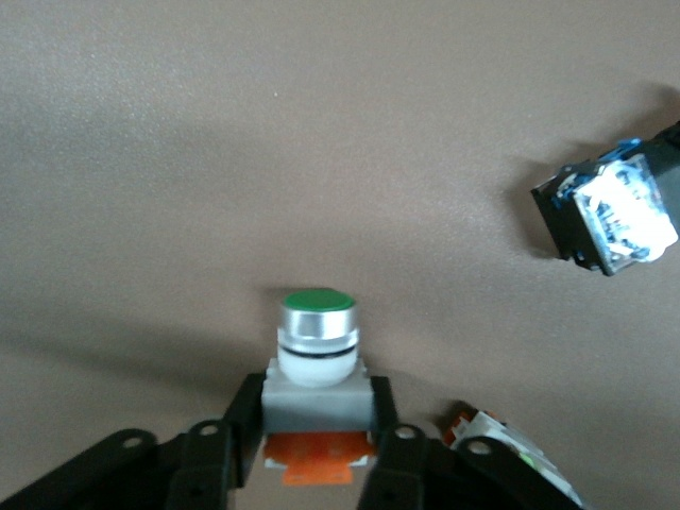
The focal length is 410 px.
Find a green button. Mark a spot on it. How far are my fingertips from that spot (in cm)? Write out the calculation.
Where the fingertips would meet: at (317, 415), depth ≈ 16.4 cm
Green button: at (315, 300), depth ≈ 14.4 cm
Forward = object depth - fingertip depth = 14.4 - 16.4 = -2.0 cm
Right of the fingertips ≈ 0.0 cm
Down from the fingertips ≈ -4.8 cm
Straight-line distance = √(forward² + right² + down²) = √((-2.0)² + 0.0² + (-4.8)²) = 5.2 cm
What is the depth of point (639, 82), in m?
0.153
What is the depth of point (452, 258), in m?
0.157
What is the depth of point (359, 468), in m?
0.167
